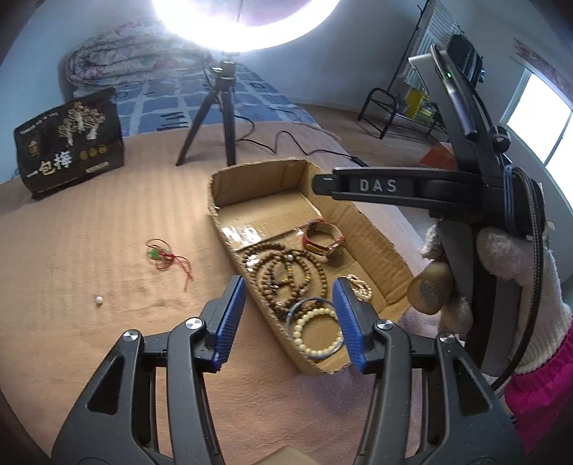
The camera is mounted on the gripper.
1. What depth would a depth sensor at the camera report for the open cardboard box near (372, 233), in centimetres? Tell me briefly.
It's roughly 28.1 cm from the lens.
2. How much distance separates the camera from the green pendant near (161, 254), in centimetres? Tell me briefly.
Its depth is about 23.9 cm.
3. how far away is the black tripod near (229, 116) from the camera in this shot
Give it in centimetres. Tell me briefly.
It's about 30.0 cm away.
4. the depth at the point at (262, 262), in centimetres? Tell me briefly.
The camera is 26.4 cm from the point at (262, 262).
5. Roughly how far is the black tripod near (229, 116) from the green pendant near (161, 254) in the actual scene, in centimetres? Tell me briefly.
~22.2 cm
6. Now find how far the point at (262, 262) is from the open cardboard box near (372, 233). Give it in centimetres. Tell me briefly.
Somewhere around 15.0 cm.
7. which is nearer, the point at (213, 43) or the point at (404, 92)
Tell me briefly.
the point at (213, 43)
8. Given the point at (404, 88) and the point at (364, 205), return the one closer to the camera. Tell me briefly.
Closer: the point at (364, 205)
